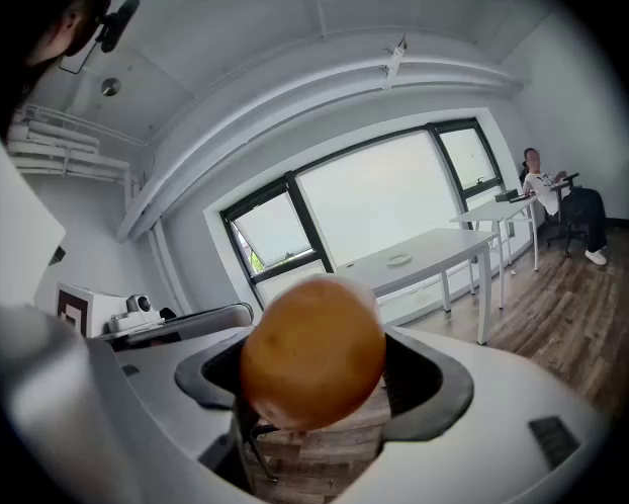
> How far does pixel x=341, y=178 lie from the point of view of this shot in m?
1.46 m
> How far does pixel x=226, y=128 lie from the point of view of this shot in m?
0.84 m
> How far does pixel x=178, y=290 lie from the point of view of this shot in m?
1.34 m
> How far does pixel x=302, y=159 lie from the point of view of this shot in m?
1.29 m
